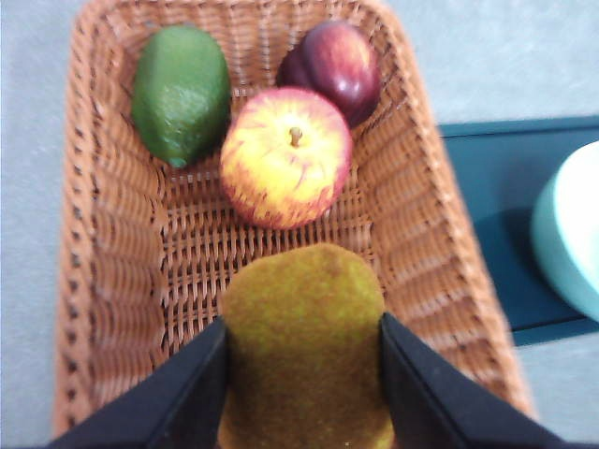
Depth estimate for point (x=527, y=207), please. I need it in centimeters. Answer: 30.9 centimetres
Under 50 centimetres from the camera, the green fruit at (x=180, y=91)? Answer: yes
Point (x=440, y=398) is less than 20 centimetres from camera, true? Answer: yes
